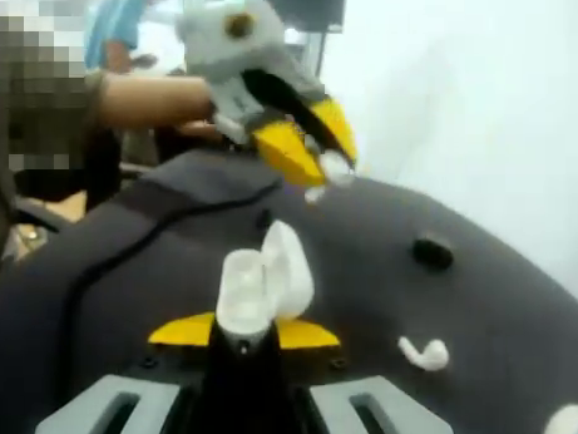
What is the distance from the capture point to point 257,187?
0.39 m

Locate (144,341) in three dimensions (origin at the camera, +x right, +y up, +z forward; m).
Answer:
(-0.062, -0.058, 0.097)

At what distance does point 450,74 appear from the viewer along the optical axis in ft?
2.07

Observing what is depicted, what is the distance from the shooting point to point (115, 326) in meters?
0.10

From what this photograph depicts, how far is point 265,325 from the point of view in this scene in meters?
0.09

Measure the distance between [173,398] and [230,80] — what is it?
22.1 centimetres

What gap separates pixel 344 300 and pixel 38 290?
187 millimetres

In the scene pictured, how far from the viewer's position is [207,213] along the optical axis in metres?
0.26

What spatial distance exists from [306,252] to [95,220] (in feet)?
0.61

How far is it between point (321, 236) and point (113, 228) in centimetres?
19.3

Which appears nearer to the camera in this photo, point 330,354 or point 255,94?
point 330,354

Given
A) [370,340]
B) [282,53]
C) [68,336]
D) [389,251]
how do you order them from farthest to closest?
1. [389,251]
2. [282,53]
3. [370,340]
4. [68,336]

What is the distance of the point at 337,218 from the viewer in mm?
333

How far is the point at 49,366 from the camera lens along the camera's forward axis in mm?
60

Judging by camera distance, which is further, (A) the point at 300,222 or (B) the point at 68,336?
(A) the point at 300,222

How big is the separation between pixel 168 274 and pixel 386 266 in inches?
7.24

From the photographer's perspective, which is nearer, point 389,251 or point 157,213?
point 157,213

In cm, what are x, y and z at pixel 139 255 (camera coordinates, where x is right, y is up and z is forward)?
(-10.0, -2.8, 15.8)

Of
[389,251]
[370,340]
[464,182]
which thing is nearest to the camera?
[370,340]

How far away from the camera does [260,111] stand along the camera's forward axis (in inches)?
6.82

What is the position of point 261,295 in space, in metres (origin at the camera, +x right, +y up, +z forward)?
(-0.010, -0.032, 0.104)

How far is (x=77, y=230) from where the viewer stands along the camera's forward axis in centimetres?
15.8

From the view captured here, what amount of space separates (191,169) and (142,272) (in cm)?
30.0
